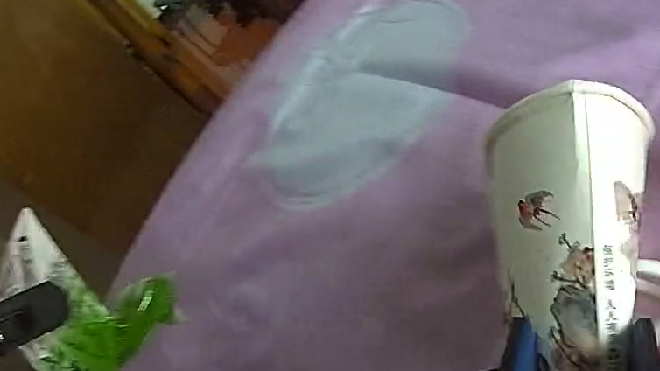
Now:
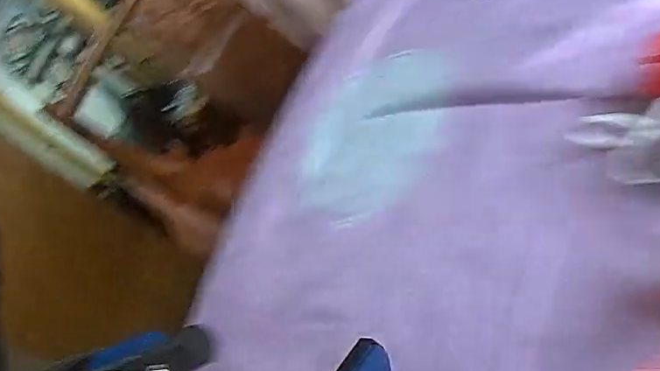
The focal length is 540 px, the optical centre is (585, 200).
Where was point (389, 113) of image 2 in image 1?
[383, 74]
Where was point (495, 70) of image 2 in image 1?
[521, 60]
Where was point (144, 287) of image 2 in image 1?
[149, 150]
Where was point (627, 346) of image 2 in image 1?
out of view
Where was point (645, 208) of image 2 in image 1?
out of view
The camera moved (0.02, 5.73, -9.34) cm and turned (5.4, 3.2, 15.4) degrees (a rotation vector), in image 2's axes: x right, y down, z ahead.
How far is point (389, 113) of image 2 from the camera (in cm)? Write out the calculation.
Match in image 1: (383, 74)
Lens distortion: too large to triangulate
Depth: about 39.6 cm
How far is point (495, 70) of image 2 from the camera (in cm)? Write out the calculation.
Match in image 1: (521, 60)
Lens distortion: small
Corrected for the turn = (521, 60) rotated by (-5.4, -3.2, -15.4) degrees = (464, 137)
Disparity in y = 137 - 70 = 67 px
Pixels from centre = 137 - 200 = -63 px
Depth = (focal length * move down - pixels from centre * move ahead) / disparity = (540 * 5.73 - (-63) * (-9.34)) / 67 = (3094.2 - 588.42) / 67 = 2505.78 / 67 = 37.4 cm
